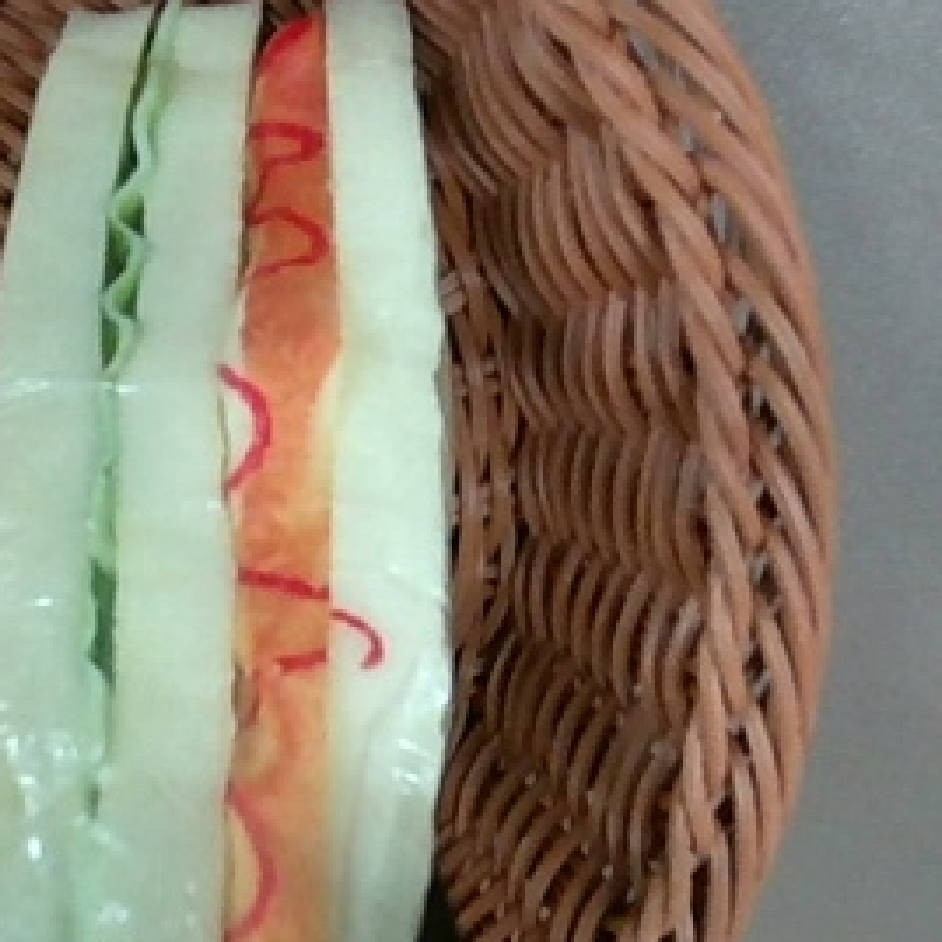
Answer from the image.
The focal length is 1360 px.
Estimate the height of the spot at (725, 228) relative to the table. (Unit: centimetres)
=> 5.4
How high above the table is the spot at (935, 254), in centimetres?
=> 0.0
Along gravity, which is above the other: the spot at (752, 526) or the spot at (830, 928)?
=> spot at (752, 526)
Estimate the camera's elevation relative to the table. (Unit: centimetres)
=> 21.0
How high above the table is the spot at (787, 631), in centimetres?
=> 5.5
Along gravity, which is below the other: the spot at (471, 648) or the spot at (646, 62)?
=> spot at (471, 648)
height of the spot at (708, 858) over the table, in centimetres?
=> 5.6
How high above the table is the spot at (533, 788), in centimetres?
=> 3.3
